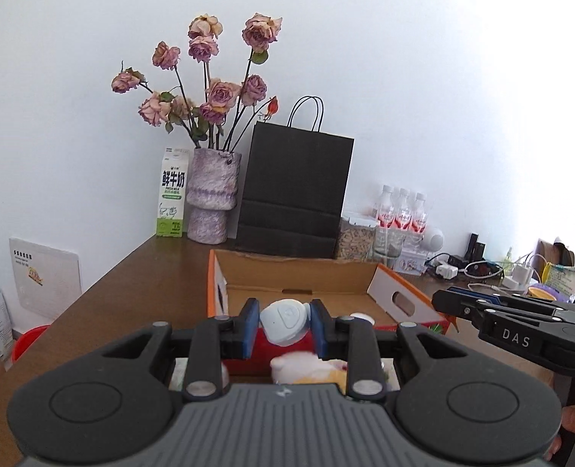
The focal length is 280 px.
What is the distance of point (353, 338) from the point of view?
8.7cm

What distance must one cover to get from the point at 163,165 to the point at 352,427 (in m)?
0.734

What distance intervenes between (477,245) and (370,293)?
60.4cm

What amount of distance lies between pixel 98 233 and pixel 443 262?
3.854ft

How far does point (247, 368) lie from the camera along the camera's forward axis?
0.284m

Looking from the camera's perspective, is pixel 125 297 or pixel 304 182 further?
pixel 304 182

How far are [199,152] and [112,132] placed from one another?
352 millimetres

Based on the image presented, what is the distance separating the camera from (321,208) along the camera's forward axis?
0.713m

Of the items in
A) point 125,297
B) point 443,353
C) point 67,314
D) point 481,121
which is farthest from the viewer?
point 481,121

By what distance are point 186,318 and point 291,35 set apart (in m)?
0.797

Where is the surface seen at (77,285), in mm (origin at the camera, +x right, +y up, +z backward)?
(-775, -192, -825)

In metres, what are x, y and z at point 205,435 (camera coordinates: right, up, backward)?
(-0.015, -0.038, -0.042)

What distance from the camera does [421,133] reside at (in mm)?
798

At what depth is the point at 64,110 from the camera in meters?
0.674

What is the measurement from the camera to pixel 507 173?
85.5 cm

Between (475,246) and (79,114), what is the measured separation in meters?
1.448

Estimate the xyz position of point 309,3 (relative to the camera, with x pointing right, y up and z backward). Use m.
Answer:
(0.072, 0.722, -0.672)

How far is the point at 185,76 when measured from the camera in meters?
0.703

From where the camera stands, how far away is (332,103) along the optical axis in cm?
76.0

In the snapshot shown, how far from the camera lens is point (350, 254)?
2.489 ft

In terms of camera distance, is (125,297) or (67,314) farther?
(125,297)

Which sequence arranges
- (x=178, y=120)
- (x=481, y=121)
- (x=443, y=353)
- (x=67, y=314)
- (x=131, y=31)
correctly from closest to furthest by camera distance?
(x=443, y=353)
(x=67, y=314)
(x=178, y=120)
(x=131, y=31)
(x=481, y=121)

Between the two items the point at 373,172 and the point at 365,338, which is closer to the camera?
the point at 365,338
